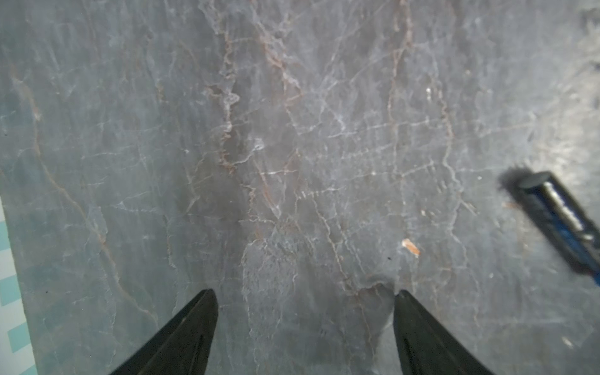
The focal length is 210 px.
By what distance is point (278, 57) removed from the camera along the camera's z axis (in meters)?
0.10

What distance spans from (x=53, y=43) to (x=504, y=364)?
0.30 meters

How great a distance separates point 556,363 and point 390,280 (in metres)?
0.07

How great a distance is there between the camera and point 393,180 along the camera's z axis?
9.2 centimetres

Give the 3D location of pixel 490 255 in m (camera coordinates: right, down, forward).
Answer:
(0.078, 0.026, 0.087)

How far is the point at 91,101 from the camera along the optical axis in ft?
0.46

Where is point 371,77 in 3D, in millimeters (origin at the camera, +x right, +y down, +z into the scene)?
(30, -43, 87)

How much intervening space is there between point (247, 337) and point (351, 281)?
0.08 m

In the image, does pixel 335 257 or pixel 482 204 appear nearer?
pixel 482 204

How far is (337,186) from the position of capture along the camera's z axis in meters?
0.10

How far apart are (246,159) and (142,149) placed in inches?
2.88

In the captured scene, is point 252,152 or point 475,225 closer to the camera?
point 475,225

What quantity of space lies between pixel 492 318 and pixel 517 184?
55 millimetres

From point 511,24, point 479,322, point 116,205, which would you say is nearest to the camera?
point 511,24

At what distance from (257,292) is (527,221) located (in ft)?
0.43

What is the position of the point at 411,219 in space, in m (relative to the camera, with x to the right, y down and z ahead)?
(0.049, 0.013, 0.093)

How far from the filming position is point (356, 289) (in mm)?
108

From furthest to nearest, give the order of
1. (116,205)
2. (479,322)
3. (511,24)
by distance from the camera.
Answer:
(116,205)
(479,322)
(511,24)

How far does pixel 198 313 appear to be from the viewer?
0.08 m

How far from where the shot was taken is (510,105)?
2.95 inches

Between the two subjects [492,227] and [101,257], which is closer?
[492,227]

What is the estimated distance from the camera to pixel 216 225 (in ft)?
0.42

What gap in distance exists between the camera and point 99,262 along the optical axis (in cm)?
17.0
